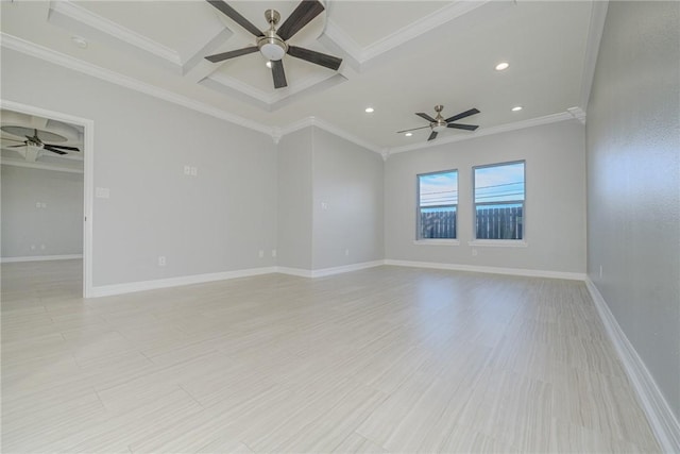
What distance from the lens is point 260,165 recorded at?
518 cm

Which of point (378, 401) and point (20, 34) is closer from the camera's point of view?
point (378, 401)

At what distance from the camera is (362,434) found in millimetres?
1055

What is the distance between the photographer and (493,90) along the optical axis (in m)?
3.78

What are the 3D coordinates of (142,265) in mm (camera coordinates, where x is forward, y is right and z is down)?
(3668, -2764, 536)

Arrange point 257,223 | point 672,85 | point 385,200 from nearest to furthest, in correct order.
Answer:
point 672,85, point 257,223, point 385,200

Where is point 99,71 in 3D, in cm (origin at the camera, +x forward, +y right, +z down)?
(330, -304, -196)

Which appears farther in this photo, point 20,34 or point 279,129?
point 279,129

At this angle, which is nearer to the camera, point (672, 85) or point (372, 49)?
point (672, 85)

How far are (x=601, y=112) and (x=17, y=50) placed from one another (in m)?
6.21

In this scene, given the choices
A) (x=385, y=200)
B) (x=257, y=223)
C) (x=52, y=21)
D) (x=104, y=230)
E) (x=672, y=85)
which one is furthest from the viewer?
(x=385, y=200)

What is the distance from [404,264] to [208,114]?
513 cm

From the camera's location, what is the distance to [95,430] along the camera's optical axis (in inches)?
42.2

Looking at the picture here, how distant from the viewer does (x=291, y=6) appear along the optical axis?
2.55 metres

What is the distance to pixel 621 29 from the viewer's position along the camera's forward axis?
184 cm

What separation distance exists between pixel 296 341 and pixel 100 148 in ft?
11.7

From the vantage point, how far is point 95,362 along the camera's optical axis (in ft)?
5.38

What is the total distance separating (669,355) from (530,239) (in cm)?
442

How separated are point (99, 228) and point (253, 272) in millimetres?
2345

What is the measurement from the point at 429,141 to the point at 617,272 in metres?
4.54

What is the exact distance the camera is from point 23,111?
9.41ft

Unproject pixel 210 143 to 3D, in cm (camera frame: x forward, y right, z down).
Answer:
(443, -218, -142)

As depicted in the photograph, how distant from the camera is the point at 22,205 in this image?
24.6 ft
